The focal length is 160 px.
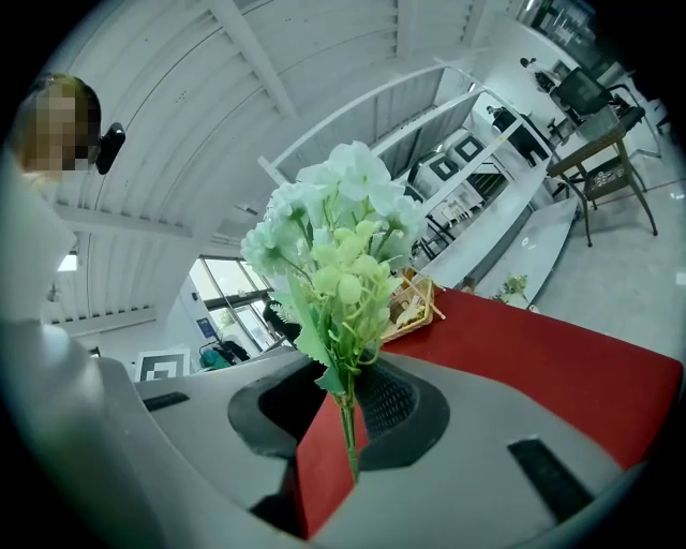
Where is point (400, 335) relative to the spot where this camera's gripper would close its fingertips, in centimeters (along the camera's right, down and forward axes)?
(14.5, 10.2, 26.4)

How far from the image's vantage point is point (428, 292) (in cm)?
40.2

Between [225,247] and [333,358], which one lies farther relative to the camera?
[225,247]

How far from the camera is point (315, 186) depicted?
9.1 centimetres

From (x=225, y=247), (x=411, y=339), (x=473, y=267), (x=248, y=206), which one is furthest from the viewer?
(x=225, y=247)

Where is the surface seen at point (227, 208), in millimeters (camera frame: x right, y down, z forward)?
(-1528, -831, 1786)

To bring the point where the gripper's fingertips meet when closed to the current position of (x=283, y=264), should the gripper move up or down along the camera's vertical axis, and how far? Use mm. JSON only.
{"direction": "up", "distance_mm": 58}

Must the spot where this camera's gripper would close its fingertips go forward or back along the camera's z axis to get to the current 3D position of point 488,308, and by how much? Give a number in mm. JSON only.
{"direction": "forward", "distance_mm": 143}

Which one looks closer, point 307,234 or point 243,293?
point 307,234

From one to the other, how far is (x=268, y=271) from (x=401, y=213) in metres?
0.094

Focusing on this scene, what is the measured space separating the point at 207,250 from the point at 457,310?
6200mm

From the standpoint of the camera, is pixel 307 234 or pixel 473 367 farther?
pixel 473 367

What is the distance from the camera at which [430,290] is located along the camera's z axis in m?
0.407

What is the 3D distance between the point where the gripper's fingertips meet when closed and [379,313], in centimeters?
4.3

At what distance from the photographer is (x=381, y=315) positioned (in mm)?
91

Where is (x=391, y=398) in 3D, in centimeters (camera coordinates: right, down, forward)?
(2.3, 6.2, 6.6)

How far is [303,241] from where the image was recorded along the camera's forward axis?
0.320 feet

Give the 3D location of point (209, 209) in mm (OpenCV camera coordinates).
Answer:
(-1685, -779, 1615)

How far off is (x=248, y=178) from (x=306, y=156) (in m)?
1.209

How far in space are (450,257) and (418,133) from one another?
91.1 centimetres

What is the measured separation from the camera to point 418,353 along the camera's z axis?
30.6 cm

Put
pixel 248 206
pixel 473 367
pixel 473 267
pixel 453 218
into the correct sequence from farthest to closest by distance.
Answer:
pixel 248 206
pixel 453 218
pixel 473 267
pixel 473 367

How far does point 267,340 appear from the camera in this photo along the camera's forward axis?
4.502 meters

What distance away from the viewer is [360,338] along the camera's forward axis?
0.087 m

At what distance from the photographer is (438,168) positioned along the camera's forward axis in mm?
831

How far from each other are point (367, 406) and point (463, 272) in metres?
0.913

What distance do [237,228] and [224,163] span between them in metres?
4.012
